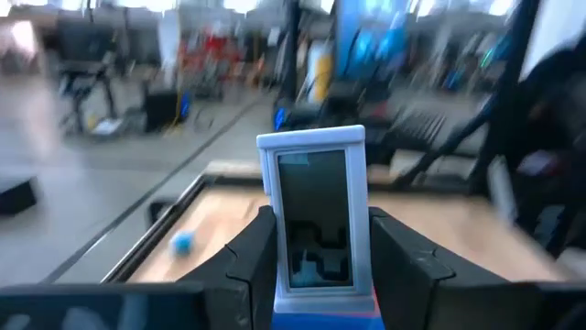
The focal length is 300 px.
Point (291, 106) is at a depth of 117.0 cm.
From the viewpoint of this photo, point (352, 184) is 9.0 cm away.
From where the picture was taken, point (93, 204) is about 243.7 cm away.
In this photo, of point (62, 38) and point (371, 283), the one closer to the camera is point (371, 283).
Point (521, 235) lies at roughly 61.0 cm from the camera.
